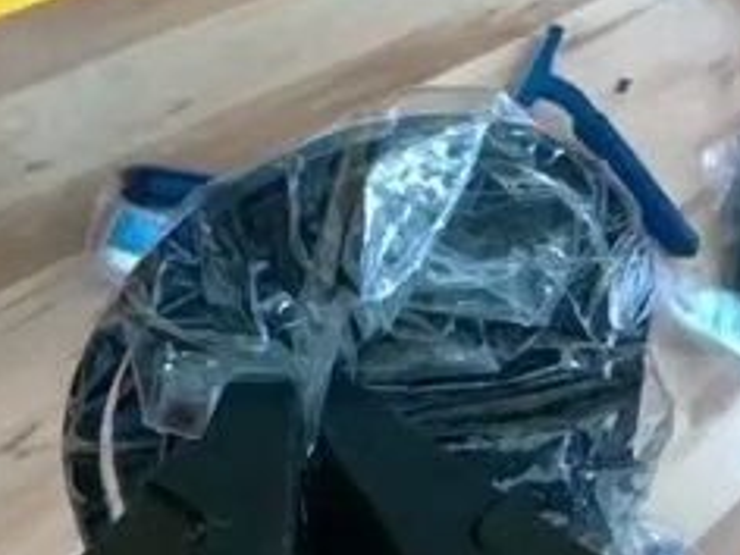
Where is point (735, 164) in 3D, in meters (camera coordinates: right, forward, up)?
(0.148, 0.450, 0.047)

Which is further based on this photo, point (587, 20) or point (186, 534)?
point (587, 20)

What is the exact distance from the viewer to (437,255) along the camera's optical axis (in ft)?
0.346

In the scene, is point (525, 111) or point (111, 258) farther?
point (525, 111)

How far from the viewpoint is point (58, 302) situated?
25.8cm

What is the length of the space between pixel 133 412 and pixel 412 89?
245mm

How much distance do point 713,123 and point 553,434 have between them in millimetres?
359

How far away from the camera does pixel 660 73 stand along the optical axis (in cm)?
41.5

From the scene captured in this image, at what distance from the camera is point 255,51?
0.952 feet

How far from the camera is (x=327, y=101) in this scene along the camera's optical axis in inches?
12.15

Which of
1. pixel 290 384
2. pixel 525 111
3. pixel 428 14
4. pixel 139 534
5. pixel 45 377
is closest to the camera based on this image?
pixel 139 534

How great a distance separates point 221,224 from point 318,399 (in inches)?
0.89

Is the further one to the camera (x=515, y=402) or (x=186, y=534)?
(x=515, y=402)

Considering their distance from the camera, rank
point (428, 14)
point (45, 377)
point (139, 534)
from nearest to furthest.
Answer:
1. point (139, 534)
2. point (45, 377)
3. point (428, 14)

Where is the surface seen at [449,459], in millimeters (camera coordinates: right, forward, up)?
(6, 81, -14)

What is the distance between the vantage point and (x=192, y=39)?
0.904 ft

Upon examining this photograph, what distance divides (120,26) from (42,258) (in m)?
0.065

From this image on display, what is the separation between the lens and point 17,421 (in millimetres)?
253

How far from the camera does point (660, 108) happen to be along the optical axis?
417 millimetres

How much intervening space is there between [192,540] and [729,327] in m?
0.409

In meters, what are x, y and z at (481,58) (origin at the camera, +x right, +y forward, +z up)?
(0.036, 0.350, 0.074)

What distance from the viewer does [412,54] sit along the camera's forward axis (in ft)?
1.082
